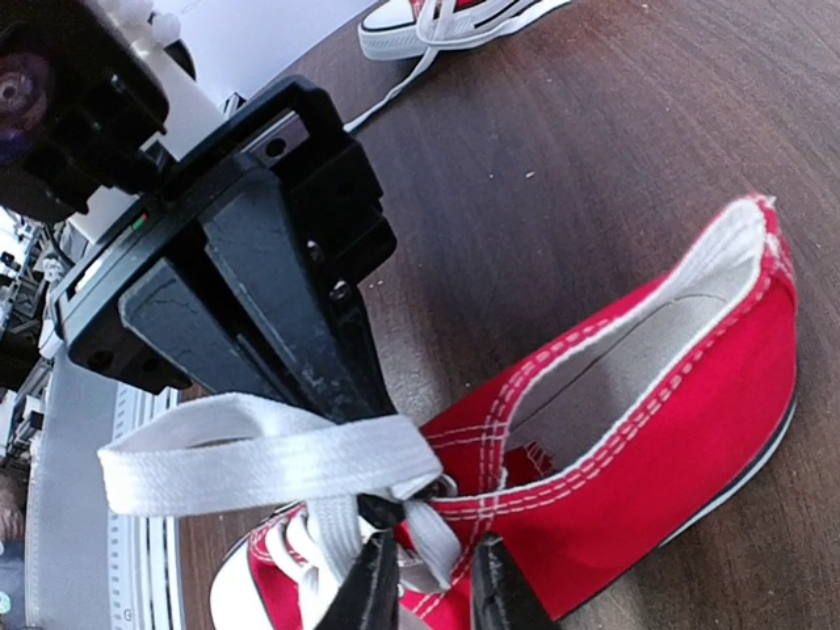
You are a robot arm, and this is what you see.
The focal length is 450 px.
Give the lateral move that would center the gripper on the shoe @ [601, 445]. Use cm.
Right by 3.7 cm
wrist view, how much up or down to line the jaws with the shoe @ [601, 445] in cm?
Up by 2.4 cm
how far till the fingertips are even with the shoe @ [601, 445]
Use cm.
0.8 cm
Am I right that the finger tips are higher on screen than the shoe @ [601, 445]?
No
